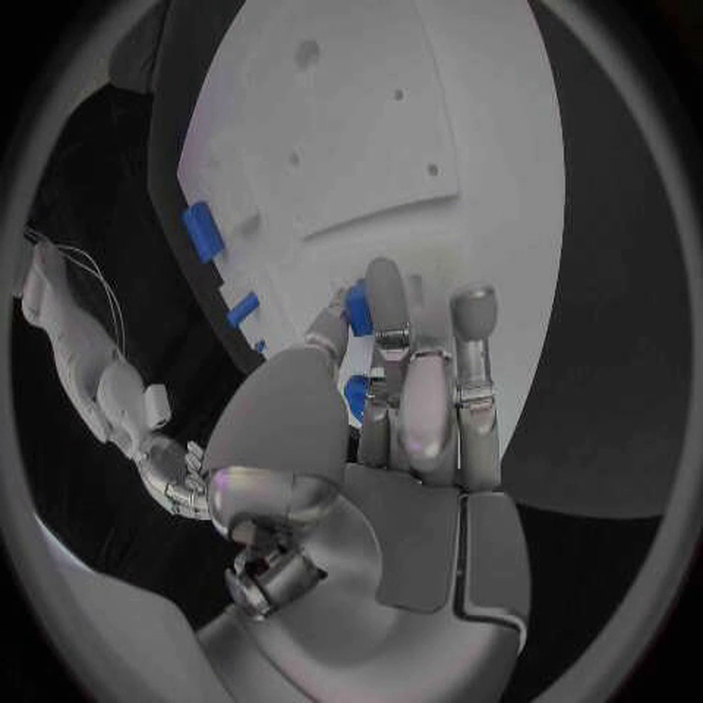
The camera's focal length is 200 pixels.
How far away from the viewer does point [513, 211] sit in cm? 7.0 centimetres
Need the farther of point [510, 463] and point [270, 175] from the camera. point [510, 463]
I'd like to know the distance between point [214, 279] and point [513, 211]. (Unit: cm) 43.6 centimetres
